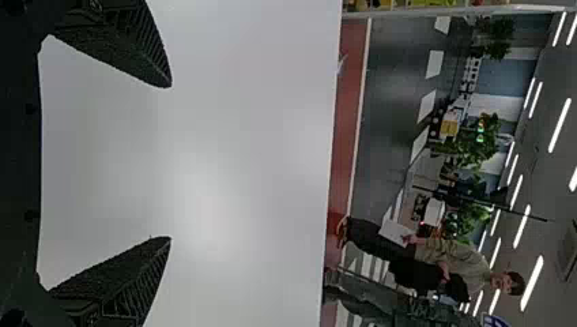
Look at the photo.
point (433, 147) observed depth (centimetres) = 732.3
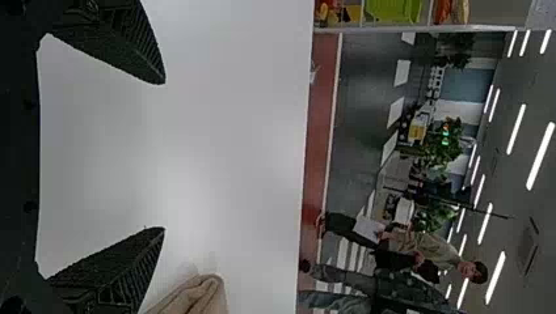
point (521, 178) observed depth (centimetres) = 521.7
